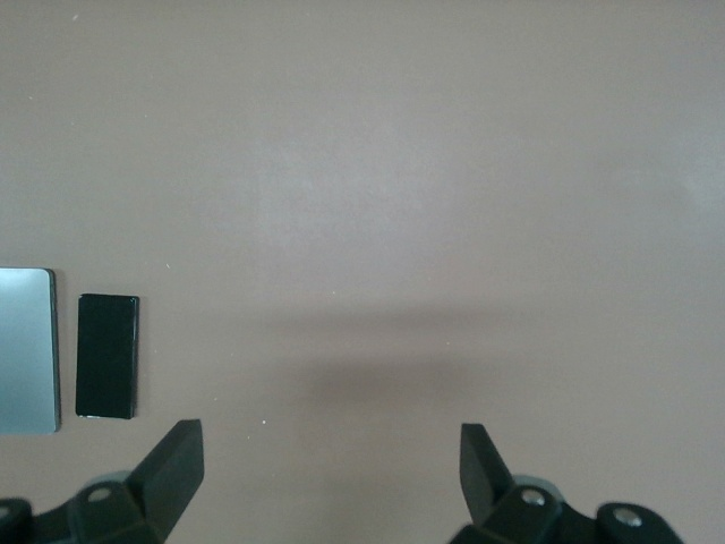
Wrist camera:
Prompt: To pick up the slim black glossy-faced phone at <107, 316>, how wide is it across?
Response: 7.6 cm

Prompt: What's the biggest dimension of the slim black glossy-faced phone at <107, 316>?
Response: 15.6 cm

